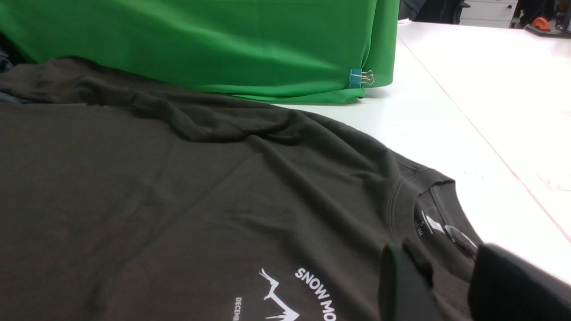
Quick one: point (26, 35) or the collar near (424, 209), which is farther out from the camera?
Point (26, 35)
Figure out whether point (52, 146) or point (403, 42) is nearer the camera.
Point (52, 146)
How far does the camera sit from point (330, 156)?
0.467 m
Guess how far point (478, 227) is from the lens.
0.366 m
